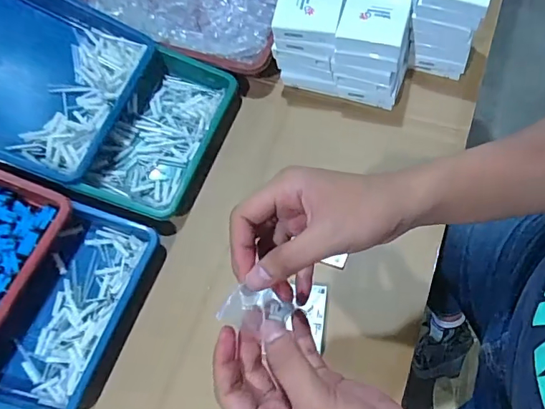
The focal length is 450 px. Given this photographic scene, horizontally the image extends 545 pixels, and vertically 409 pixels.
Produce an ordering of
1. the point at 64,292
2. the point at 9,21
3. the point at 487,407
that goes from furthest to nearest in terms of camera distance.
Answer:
the point at 9,21, the point at 64,292, the point at 487,407

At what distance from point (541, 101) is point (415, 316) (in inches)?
56.84

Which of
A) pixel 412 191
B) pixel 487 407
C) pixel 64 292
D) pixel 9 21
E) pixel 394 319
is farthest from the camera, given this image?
pixel 9 21

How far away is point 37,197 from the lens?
0.620 metres

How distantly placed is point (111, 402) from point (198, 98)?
1.361 feet

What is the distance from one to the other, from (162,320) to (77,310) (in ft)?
0.312

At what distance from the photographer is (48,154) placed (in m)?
0.640

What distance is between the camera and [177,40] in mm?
735

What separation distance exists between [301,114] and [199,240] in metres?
0.239

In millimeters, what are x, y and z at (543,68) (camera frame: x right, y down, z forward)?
(1030, -521, 1560)

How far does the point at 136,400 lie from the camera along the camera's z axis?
58.3 cm

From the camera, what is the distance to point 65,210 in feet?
2.026

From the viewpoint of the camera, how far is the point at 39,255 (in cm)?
60.3

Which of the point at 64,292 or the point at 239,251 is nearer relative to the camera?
the point at 239,251

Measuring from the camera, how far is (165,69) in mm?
711

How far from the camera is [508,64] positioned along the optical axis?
5.169 feet

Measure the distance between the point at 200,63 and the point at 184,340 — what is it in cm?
38.9

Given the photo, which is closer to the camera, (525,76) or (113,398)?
(113,398)

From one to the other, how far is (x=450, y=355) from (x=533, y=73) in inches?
46.92

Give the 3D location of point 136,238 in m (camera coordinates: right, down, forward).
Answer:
(-0.164, 0.046, 0.625)

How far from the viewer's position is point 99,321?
595 millimetres

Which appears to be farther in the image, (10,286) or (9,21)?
(9,21)

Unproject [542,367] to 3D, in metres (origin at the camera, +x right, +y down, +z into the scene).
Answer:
(0.209, 0.127, 0.309)
